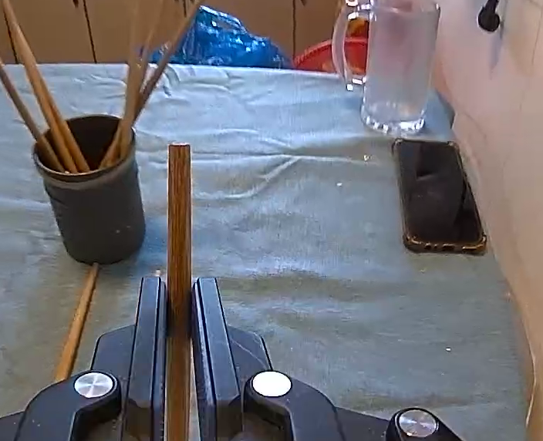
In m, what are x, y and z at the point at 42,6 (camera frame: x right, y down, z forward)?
(-0.813, -0.780, 1.454)

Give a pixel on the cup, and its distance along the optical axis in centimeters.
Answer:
(97,193), 32.5 centimeters

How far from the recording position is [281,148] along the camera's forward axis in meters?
0.510

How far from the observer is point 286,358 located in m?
0.324

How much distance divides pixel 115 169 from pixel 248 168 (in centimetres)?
18.2

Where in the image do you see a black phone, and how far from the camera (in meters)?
(442, 193), 0.450 meters

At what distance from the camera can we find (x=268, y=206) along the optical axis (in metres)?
0.441

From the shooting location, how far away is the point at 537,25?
515 mm

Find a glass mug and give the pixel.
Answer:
(398, 66)

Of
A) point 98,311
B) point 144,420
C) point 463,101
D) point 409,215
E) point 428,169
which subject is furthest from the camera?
point 463,101

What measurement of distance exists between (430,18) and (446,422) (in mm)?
382

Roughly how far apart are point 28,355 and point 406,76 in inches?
18.10

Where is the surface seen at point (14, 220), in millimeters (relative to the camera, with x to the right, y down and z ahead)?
(-245, 4, 408)

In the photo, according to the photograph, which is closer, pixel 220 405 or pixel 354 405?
pixel 220 405

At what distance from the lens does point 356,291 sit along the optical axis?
1.220ft

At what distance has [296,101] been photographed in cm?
59.2

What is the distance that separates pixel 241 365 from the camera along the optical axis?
0.088 metres

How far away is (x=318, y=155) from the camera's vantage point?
50.2 cm

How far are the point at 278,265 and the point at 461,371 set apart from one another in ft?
0.562

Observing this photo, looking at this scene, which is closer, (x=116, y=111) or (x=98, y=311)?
(x=98, y=311)
